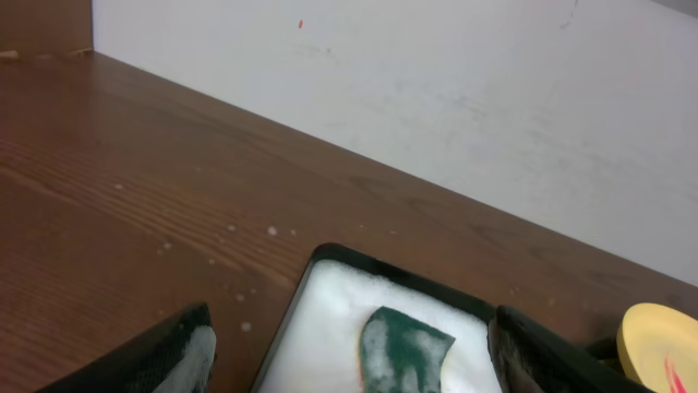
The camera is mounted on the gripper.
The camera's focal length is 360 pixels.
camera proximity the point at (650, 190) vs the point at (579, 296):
point at (579, 296)
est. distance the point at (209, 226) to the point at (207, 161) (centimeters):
12.7
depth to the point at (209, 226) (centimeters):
35.0
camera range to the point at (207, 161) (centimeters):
44.5
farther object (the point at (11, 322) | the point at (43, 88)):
point at (43, 88)
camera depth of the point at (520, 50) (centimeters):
48.9
